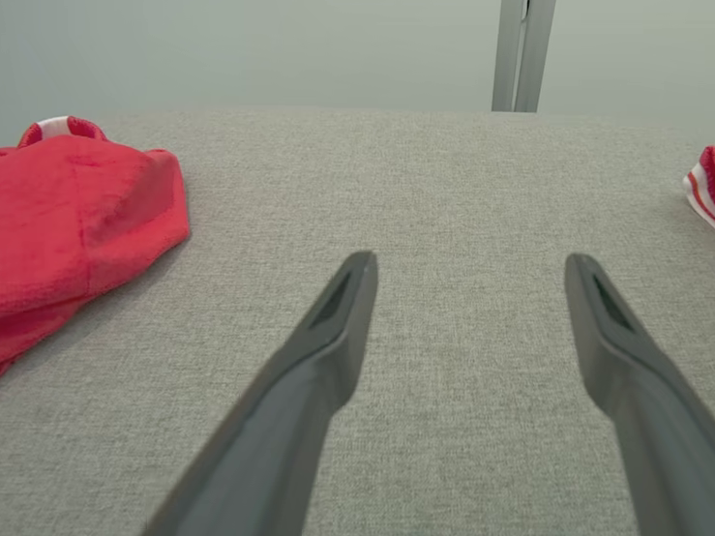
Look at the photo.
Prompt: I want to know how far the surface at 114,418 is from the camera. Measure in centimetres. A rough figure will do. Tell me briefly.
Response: 21 centimetres or so.

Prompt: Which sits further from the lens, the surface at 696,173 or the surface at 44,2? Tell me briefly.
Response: The surface at 44,2, by depth.

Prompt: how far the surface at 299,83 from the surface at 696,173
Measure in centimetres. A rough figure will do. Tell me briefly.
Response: Approximately 61 centimetres.

